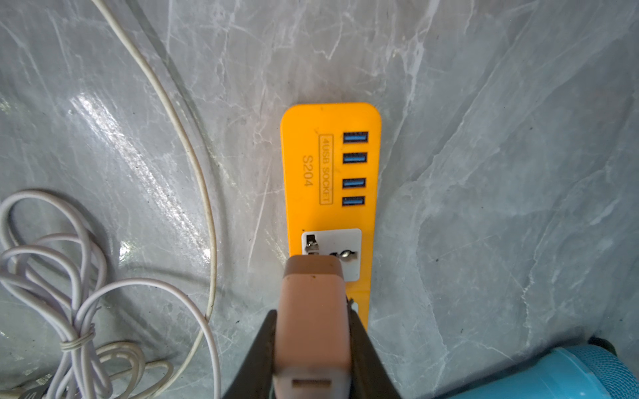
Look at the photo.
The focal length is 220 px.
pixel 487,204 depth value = 16.3 centimetres
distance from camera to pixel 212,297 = 16.1 centimetres
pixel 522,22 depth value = 12.6 centimetres
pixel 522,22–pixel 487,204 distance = 10.4 centimetres
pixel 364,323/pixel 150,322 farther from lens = pixel 150,322
